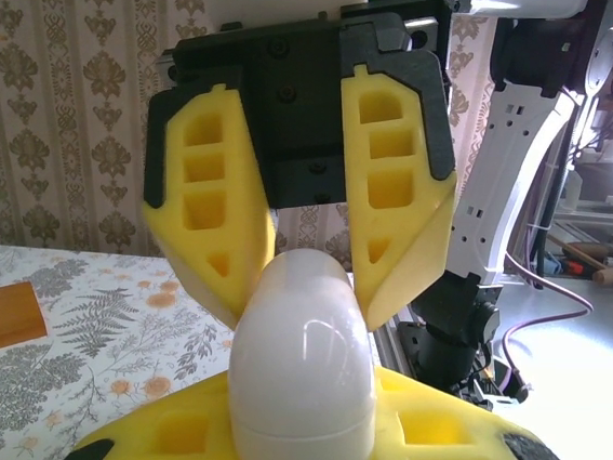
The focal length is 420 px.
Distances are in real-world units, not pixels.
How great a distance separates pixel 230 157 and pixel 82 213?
0.766 meters

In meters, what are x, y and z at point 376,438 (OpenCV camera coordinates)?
(0.010, 0.031, 0.062)

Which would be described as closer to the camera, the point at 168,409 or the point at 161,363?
the point at 168,409

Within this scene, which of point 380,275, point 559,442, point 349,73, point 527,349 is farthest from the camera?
point 527,349

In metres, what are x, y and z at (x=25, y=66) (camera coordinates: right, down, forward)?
(-0.454, -0.264, 0.669)

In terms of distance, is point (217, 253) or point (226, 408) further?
point (217, 253)

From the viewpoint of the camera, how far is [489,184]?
1.374 feet

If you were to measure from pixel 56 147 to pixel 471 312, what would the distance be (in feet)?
2.311

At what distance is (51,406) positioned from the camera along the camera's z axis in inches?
16.42

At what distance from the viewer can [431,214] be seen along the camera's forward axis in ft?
0.295

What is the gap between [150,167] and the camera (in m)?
0.110

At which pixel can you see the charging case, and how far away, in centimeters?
(301,354), 5.8 centimeters

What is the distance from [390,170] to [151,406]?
6.8cm

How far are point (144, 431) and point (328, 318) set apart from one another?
3.3 cm

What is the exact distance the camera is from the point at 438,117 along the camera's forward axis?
0.100 metres

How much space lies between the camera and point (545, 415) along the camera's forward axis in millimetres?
480

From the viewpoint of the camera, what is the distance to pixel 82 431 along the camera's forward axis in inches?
15.49

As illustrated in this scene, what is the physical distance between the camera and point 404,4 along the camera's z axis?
0.131 meters
